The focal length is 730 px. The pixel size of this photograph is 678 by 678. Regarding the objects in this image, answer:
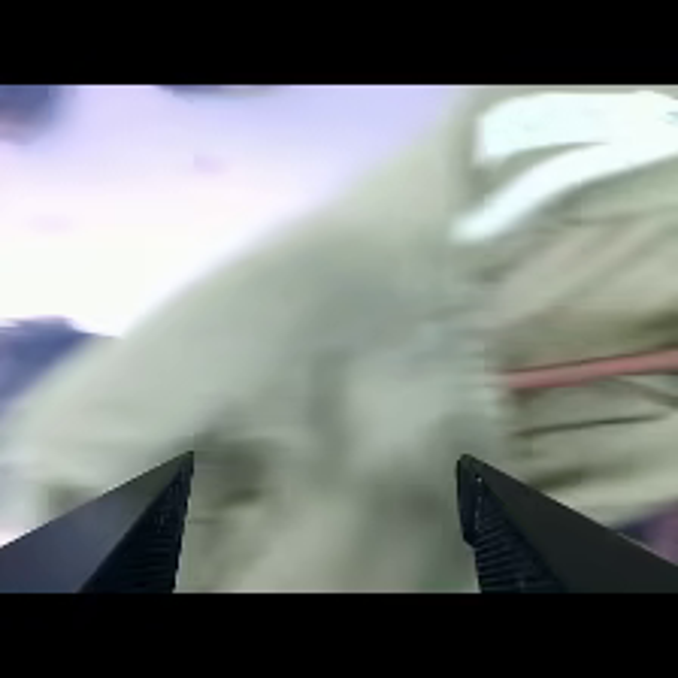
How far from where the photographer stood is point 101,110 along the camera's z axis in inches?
15.00

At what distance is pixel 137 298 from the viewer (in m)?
0.359

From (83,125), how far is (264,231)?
11.0cm

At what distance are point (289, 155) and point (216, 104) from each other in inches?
1.90

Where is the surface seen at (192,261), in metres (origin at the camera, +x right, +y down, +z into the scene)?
(-0.062, -0.045, 0.367)

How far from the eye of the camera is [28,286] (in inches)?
13.96

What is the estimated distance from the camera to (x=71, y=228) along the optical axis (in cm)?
36.5

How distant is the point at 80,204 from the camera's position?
0.369 meters

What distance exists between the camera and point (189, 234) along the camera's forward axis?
372mm

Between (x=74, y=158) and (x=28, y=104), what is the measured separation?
0.123 feet

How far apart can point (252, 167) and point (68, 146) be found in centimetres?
9.5

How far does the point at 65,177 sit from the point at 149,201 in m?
0.044

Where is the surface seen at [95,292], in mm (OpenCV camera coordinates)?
(-108, -29, 358)

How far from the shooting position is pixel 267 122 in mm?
392

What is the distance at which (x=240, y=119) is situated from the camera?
1.282 ft

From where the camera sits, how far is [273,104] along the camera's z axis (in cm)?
39.5

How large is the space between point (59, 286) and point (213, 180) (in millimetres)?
96

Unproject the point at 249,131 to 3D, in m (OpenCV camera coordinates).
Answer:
(-0.035, -0.118, 0.390)
